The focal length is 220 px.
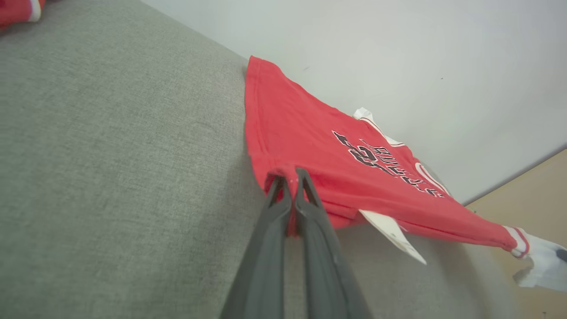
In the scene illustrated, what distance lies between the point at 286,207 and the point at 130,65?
20.5 cm

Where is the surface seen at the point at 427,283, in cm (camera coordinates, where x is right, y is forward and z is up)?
(17.0, 24.9, -13.7)

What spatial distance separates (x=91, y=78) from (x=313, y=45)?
0.496 m

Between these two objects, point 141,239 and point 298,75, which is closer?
point 141,239

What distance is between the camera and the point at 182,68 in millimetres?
225

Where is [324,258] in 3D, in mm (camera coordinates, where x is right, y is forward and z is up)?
(12, 63, -26)

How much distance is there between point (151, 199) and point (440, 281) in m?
0.339

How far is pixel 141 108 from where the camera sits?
165 millimetres

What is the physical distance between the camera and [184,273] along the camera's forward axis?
123mm

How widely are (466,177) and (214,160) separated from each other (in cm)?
126.5

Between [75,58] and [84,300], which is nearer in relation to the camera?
[84,300]

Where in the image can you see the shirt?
(310, 137)

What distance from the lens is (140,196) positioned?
0.427 feet

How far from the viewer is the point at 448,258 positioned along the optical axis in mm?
313

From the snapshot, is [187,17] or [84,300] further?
[187,17]

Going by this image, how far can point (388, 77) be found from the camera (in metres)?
0.614

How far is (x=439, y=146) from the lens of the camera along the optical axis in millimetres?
842

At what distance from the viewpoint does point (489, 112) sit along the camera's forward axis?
743 mm
